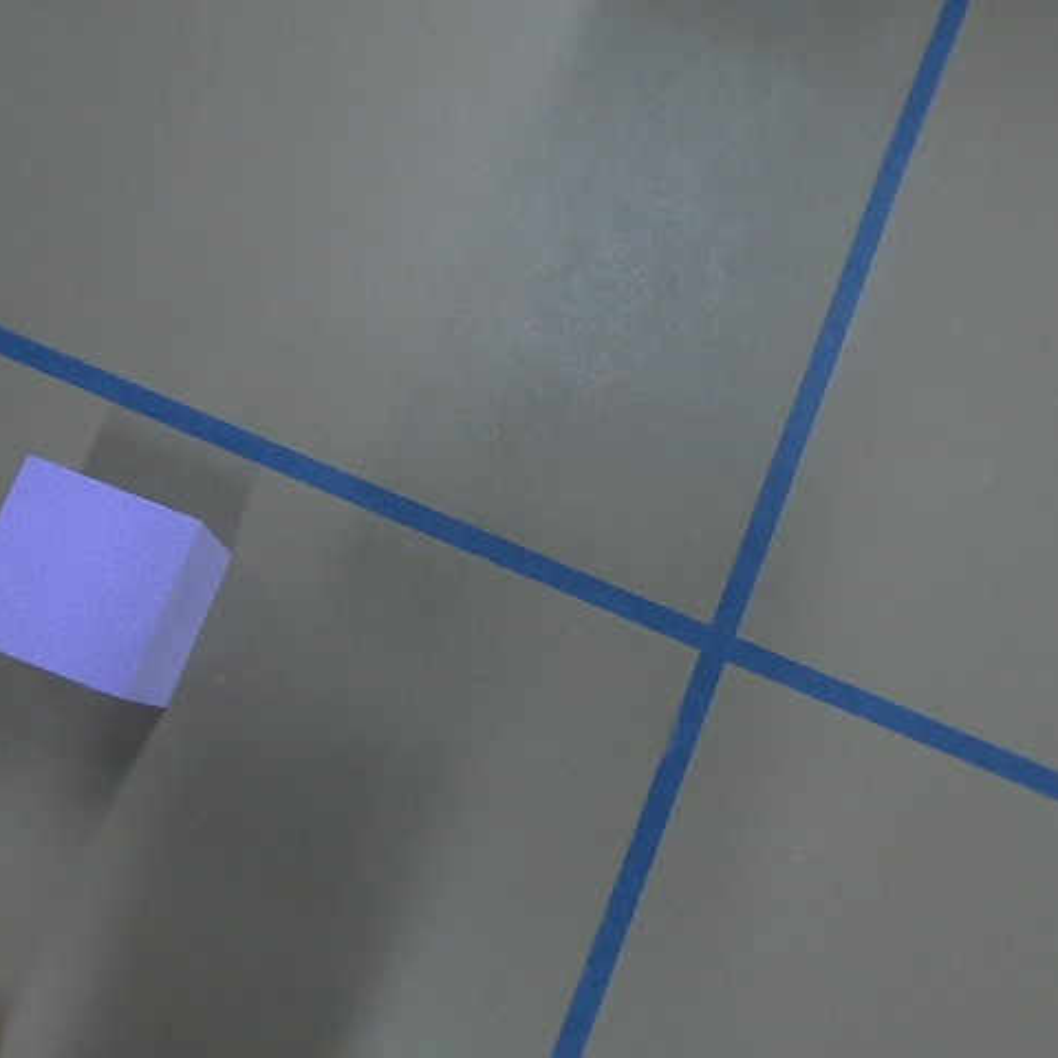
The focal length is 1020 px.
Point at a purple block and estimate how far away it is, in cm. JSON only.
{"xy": [93, 583], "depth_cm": 32.0}
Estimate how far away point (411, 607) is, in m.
0.38
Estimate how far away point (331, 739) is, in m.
0.37
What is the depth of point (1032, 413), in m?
0.41
